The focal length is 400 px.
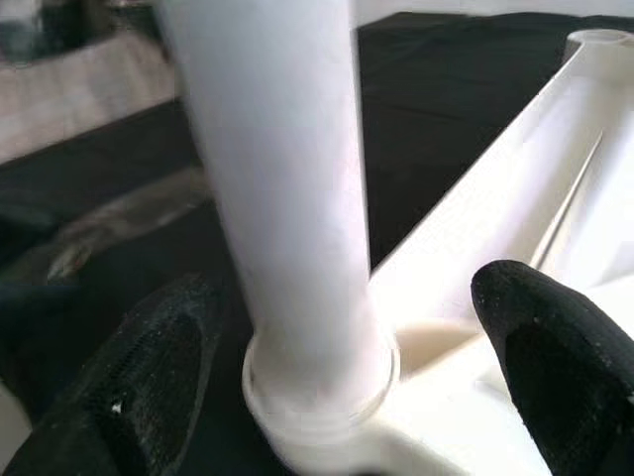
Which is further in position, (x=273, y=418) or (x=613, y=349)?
(x=273, y=418)

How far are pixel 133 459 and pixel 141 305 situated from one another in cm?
2.7

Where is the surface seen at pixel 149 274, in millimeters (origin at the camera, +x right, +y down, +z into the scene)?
(-101, 24, 240)

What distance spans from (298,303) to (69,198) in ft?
0.954

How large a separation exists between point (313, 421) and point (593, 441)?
76 millimetres

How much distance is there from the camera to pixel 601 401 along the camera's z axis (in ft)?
0.200

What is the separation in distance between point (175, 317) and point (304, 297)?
0.036 metres

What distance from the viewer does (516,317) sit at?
8.1 cm

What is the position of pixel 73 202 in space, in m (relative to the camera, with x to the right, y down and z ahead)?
(-0.190, -0.024, 0.312)

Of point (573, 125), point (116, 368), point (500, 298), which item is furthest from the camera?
point (573, 125)

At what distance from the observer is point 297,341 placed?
11.0 centimetres

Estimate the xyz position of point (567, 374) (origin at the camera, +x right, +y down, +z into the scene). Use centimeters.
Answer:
(4.2, 2.4, 6.7)

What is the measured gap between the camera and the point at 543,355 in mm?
72

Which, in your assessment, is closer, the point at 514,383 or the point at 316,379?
the point at 514,383

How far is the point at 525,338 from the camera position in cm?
7.7

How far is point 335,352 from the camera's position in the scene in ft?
0.366

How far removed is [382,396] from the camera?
0.122m

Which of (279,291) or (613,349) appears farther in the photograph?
(279,291)

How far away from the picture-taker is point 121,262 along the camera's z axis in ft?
0.821

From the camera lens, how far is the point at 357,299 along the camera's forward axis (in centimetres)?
11.1

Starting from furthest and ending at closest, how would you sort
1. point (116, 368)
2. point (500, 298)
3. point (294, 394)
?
point (294, 394) > point (500, 298) > point (116, 368)

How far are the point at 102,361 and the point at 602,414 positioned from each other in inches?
3.09
